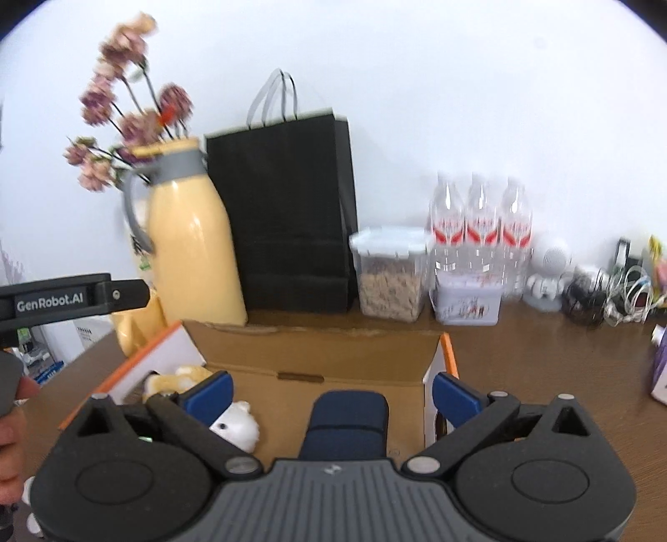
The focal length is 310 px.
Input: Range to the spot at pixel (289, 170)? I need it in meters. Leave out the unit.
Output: 0.460
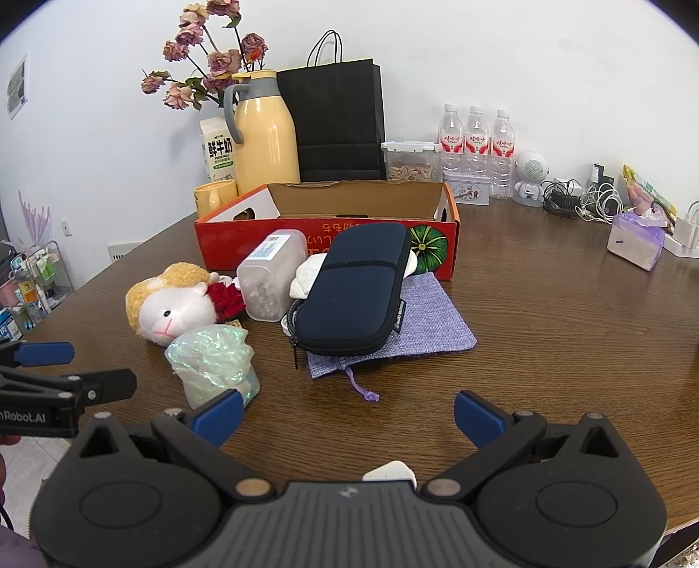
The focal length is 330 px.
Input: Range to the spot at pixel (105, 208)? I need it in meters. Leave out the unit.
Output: 1.073
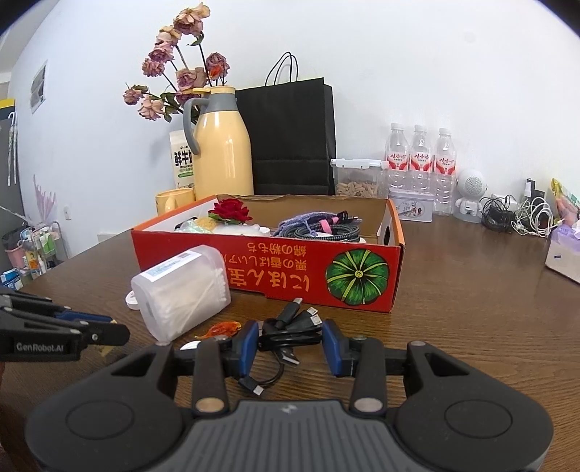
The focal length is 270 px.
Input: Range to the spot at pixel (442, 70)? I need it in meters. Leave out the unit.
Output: 0.495
